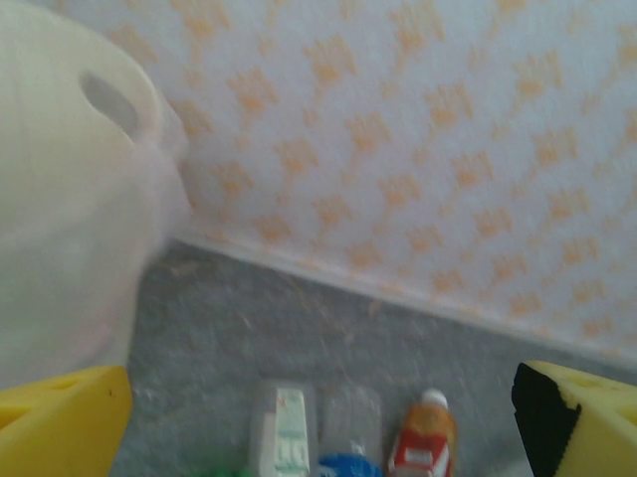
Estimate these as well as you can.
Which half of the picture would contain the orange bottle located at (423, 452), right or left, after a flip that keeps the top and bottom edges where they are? Left
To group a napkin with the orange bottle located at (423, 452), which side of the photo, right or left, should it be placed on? Right
